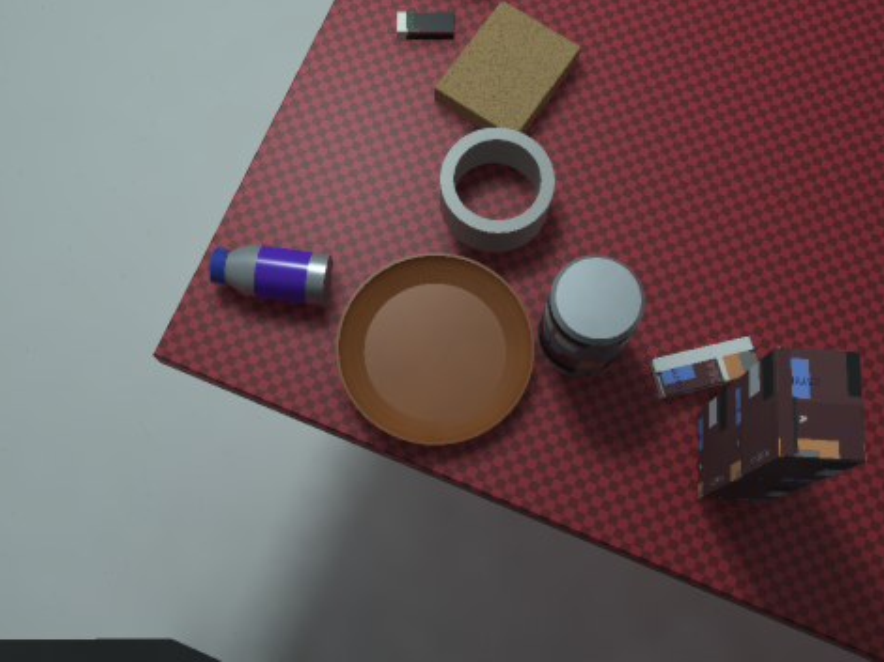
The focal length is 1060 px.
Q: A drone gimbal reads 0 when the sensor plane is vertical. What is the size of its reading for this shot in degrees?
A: 74 degrees
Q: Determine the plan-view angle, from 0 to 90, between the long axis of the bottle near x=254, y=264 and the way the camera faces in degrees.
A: 84 degrees
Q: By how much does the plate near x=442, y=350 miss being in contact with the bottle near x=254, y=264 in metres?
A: 0.018 m
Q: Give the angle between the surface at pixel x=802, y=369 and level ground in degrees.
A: 0 degrees
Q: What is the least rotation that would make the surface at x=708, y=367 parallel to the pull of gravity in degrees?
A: 90 degrees
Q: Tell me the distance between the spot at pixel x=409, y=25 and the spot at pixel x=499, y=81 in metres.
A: 0.107 m
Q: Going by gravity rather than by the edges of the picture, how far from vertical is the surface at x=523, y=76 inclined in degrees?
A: 90 degrees
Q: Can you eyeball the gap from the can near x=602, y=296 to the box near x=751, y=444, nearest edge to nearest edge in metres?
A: 0.082 m
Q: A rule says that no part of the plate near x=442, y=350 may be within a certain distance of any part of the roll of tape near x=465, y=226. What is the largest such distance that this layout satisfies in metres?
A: 0.018 m
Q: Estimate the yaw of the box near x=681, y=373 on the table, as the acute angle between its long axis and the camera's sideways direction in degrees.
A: 14 degrees
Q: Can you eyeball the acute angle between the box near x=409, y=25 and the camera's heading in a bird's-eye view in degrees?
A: 89 degrees
